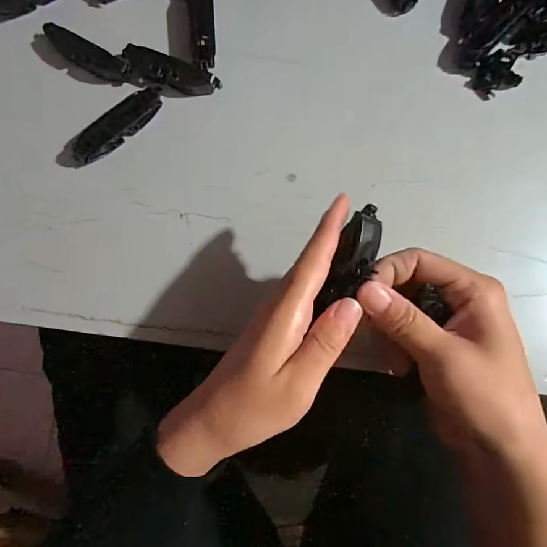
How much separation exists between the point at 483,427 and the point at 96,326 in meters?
0.243

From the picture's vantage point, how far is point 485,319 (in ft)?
0.672

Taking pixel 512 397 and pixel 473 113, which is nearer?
pixel 512 397

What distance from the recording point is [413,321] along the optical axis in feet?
0.677

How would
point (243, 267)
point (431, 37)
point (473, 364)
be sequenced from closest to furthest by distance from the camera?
point (473, 364)
point (243, 267)
point (431, 37)

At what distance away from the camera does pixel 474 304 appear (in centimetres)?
20.8

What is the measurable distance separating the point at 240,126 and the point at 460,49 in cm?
18.8

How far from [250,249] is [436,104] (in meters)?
0.185

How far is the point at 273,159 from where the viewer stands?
12.17 inches

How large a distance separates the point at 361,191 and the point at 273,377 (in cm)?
16.7

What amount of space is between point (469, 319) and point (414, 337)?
30 mm

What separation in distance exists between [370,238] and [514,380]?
3.76 inches

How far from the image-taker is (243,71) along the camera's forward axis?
0.311 metres

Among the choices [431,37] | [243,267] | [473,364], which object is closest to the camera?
[473,364]

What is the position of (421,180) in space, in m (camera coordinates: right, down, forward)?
(0.110, -0.070, 0.308)

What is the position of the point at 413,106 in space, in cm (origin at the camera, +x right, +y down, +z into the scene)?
(10.9, -13.0, 31.8)

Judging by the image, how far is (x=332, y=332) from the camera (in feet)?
0.682

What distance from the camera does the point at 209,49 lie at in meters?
0.310

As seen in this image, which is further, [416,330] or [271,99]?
[271,99]

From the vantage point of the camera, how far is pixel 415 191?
12.04 inches

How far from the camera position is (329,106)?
31.5cm

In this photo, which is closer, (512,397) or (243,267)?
(512,397)

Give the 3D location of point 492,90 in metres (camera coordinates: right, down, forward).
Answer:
(0.172, -0.144, 0.325)
